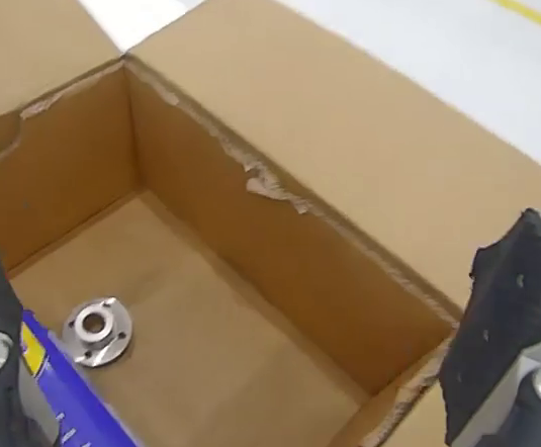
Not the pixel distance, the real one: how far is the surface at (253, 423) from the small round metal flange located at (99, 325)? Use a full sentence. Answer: Between the surface at (253, 423) and the small round metal flange located at (99, 325), the distance is 14.4 centimetres.
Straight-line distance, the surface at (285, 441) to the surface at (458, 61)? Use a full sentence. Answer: The surface at (458, 61) lies at a distance from the surface at (285, 441) of about 176.5 centimetres.
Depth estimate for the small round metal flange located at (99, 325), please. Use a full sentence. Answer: The distance between the lens and the small round metal flange located at (99, 325) is 38.6 centimetres.
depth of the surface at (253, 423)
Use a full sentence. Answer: The estimated depth of the surface at (253, 423) from the camera is 36.9 centimetres.
